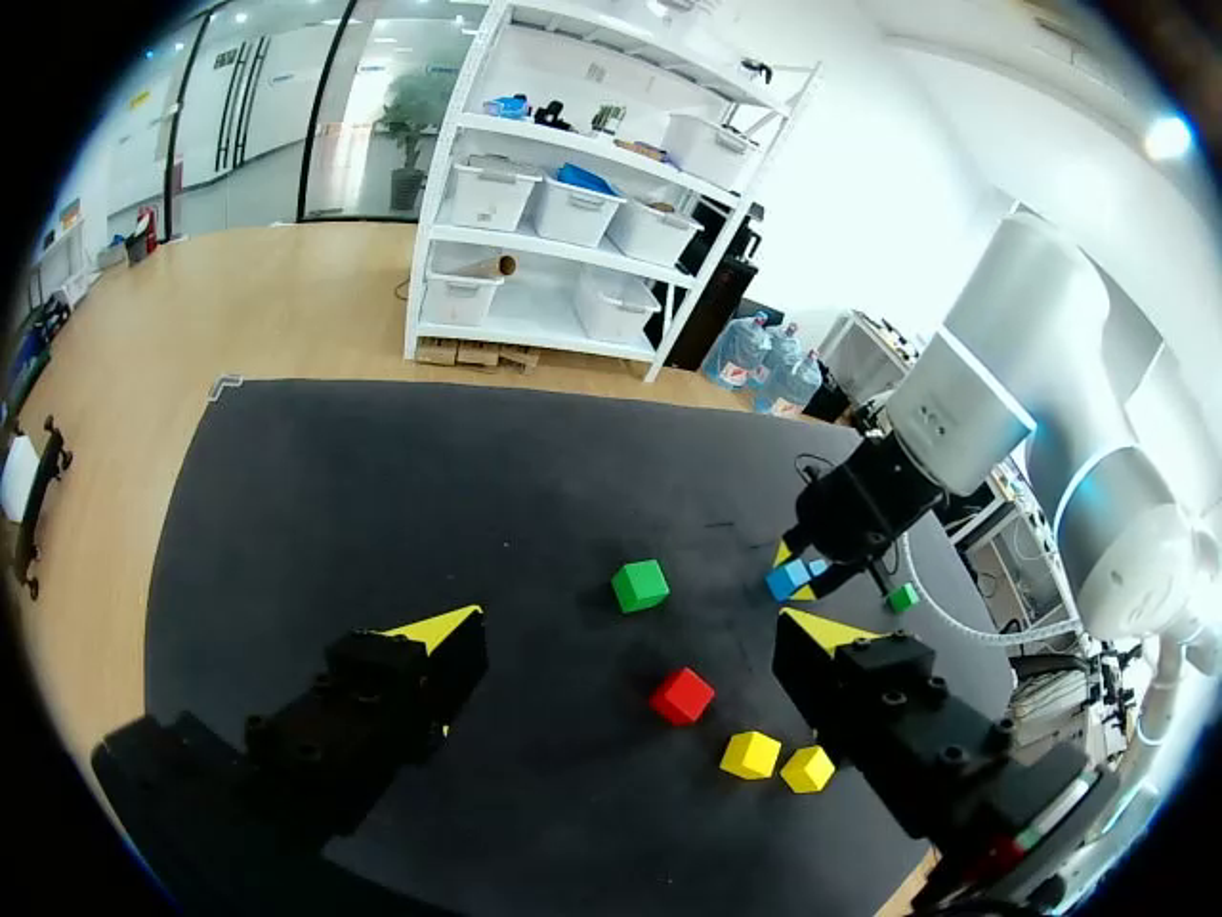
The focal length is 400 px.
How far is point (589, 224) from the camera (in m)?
1.24
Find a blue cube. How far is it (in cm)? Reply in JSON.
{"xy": [791, 574], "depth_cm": 36.3}
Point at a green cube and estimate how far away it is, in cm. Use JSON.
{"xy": [638, 583], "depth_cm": 29.3}
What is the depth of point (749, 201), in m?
1.28
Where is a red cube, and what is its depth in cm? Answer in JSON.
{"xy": [684, 692], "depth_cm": 24.6}
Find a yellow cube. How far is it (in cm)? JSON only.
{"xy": [753, 753], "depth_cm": 22.6}
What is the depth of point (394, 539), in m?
0.26
